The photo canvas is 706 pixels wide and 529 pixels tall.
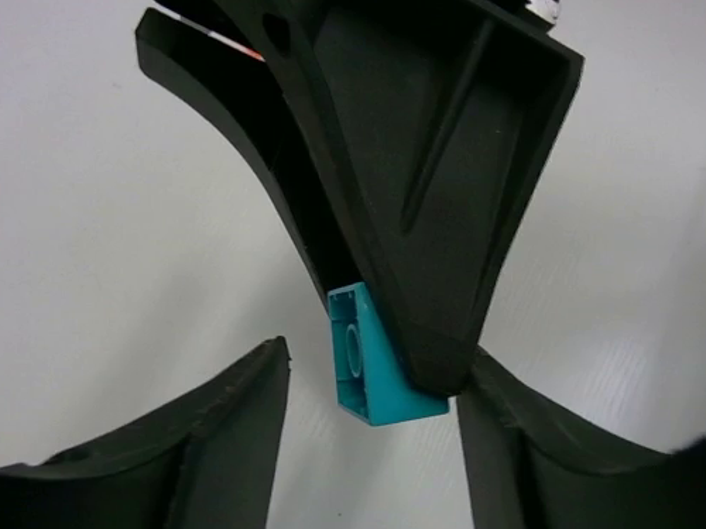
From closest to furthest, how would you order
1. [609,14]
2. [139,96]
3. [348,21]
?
[348,21]
[139,96]
[609,14]

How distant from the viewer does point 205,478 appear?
0.083 m

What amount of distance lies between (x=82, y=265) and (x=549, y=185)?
35.9 cm

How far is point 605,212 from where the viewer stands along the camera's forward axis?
433 mm

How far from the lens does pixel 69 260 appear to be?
40.8cm

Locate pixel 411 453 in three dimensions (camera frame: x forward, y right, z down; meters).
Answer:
(0.368, 0.040, 0.128)

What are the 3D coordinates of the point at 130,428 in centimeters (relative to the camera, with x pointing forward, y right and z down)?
(9.0, -3.5, 2.6)

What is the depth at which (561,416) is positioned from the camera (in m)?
0.088

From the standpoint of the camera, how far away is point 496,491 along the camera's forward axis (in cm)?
8.6

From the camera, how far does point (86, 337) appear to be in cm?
39.0

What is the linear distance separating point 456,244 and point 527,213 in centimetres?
33.3

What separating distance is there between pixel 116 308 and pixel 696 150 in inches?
18.97

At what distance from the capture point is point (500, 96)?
12.9 centimetres

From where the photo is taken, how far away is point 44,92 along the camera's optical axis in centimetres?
45.4

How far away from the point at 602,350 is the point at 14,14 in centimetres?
53.9

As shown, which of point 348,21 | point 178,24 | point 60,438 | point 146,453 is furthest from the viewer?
point 60,438

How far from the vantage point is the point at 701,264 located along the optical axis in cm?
42.0

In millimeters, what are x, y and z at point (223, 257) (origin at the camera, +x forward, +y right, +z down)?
(412, -93, -5)

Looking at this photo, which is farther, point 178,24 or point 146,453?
point 178,24

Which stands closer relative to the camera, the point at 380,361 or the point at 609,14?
the point at 380,361

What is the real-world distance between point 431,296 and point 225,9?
0.077m

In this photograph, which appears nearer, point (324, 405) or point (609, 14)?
point (324, 405)

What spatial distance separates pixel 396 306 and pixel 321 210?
4.8 cm
